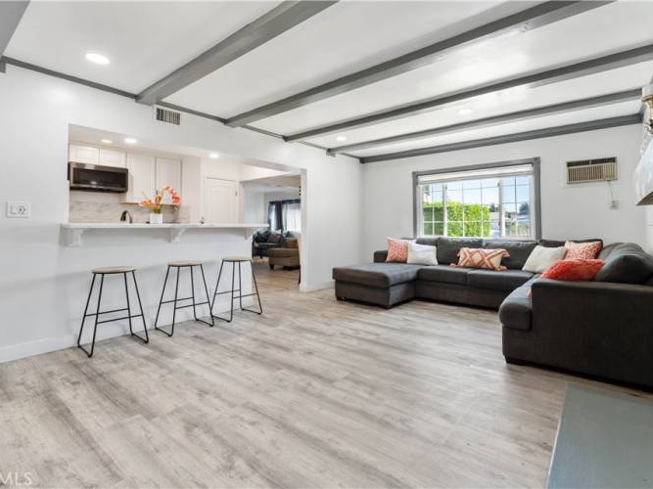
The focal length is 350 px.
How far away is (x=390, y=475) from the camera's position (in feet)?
4.66

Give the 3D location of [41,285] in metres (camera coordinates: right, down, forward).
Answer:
(-2.40, 0.34, 3.00)

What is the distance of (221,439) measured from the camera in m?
1.70

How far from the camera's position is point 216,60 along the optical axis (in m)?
2.62

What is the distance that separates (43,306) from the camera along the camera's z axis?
3.01 metres

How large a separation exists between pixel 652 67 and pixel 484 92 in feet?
4.36

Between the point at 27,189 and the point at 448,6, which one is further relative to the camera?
the point at 27,189

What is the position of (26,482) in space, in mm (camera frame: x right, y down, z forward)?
(-1219, 973, 1452)

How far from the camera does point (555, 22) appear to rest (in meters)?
2.25

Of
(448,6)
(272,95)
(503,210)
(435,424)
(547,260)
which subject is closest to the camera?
(435,424)

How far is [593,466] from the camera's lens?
4.63 feet

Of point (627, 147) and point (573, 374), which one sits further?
point (627, 147)

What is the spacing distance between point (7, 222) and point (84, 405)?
1753mm

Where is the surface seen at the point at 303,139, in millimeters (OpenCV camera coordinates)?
(-332, -1527, 5030)

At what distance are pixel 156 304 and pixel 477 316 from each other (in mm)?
3592

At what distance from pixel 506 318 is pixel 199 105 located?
11.9 feet

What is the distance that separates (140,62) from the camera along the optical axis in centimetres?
286

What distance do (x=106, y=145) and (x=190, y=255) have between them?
2829 millimetres

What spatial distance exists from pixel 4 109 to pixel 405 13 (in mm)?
3136

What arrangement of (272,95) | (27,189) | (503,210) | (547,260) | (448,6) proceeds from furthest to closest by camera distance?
(503,210) > (547,260) > (272,95) > (27,189) > (448,6)

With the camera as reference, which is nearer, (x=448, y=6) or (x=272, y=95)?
(x=448, y=6)

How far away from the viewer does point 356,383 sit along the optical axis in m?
2.27

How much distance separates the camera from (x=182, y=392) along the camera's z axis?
2.20m
